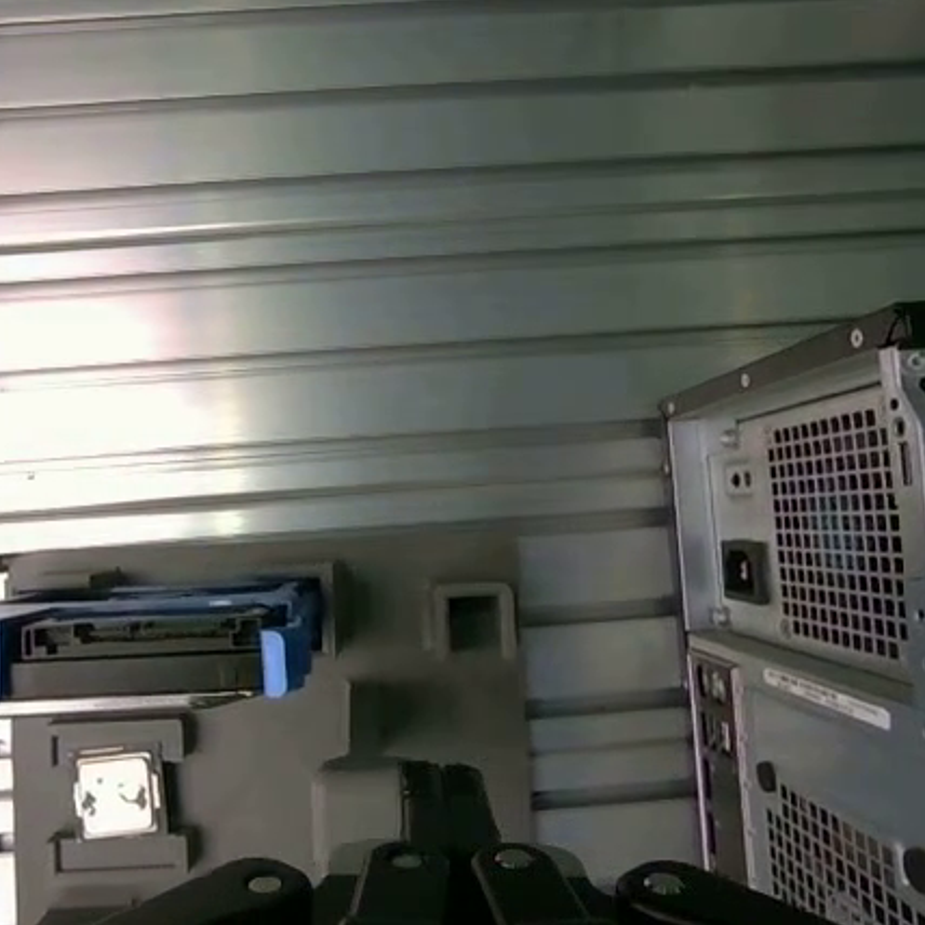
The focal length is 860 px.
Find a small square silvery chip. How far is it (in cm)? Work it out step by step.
Position in the image: (117, 785)
Endpoints: (74, 796), (158, 796)
Span in the image = 158 - 74 = 84 px
Actual span ≈ 3.4 cm
Depth = focal length · actual span / span in the image = 860 · 3.4 / 84 = 34.8 cm
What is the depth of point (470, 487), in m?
0.376
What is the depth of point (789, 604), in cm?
30.8
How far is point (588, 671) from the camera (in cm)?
37.2
